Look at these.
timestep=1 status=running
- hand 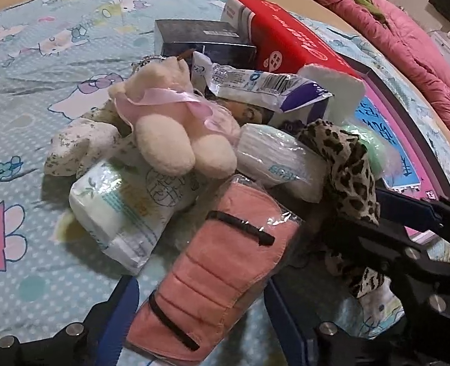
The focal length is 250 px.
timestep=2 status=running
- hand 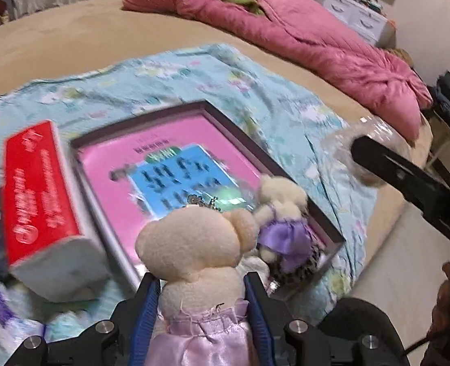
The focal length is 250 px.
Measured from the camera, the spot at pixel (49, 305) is 0.181 meters away.
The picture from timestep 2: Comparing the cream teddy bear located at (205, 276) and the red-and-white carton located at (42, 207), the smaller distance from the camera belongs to the cream teddy bear.
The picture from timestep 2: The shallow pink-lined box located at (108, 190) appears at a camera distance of 0.272 meters.
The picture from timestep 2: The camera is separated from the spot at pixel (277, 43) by 0.685 meters.
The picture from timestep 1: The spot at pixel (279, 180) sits 0.126 meters from the camera.
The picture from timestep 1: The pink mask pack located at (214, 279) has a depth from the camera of 0.097 meters.
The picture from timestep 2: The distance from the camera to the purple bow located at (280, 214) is 0.238 meters.
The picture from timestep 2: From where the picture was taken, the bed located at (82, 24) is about 0.711 meters away.
